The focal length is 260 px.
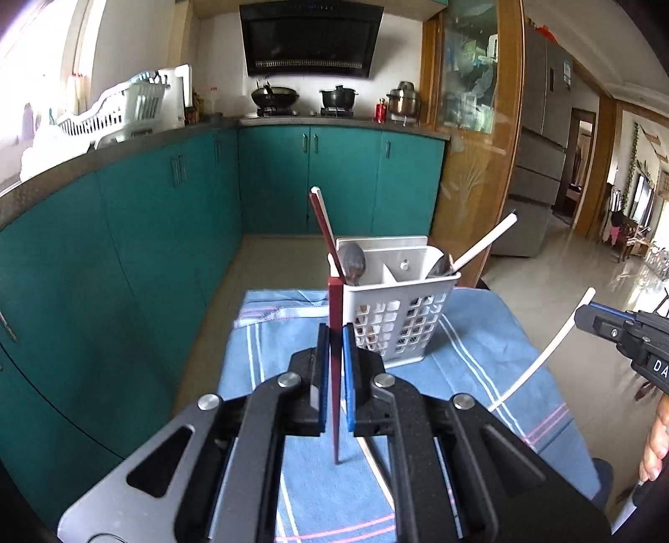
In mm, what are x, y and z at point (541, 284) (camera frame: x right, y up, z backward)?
(1529, -143, -1447)

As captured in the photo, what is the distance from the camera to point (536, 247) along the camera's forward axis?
5.504 feet

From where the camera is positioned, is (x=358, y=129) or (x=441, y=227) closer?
(x=358, y=129)

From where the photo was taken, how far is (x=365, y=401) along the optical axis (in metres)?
0.07

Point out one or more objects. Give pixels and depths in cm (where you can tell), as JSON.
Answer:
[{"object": "white chopstick", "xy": [543, 355]}, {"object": "white perforated utensil holder", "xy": [397, 318], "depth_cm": 28.6}, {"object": "dark red chopstick", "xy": [336, 376]}, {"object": "glass door", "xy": [472, 167]}, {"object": "blue striped towel", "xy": [468, 355], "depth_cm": 36.2}]

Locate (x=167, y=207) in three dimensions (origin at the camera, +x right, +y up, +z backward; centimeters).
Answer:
(-52.6, 18.1, -67.0)

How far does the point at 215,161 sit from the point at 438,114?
59.44 inches

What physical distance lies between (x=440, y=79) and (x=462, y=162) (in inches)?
29.16

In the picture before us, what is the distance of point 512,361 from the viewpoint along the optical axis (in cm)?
34.0

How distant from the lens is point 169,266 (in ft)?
2.32

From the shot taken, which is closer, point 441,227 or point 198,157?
point 198,157

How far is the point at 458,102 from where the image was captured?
124.0 centimetres

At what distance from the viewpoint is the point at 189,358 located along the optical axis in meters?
0.83

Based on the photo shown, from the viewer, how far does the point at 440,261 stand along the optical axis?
299mm

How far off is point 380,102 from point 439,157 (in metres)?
0.66

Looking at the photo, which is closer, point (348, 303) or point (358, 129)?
point (348, 303)

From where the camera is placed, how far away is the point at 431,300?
0.29m

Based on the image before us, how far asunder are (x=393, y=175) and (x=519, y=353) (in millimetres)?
1371
